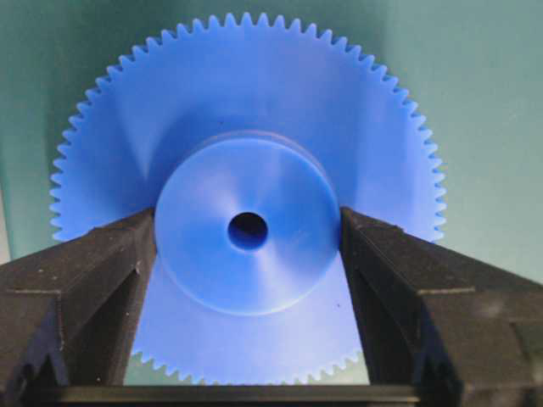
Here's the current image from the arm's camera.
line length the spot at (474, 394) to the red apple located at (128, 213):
not in frame
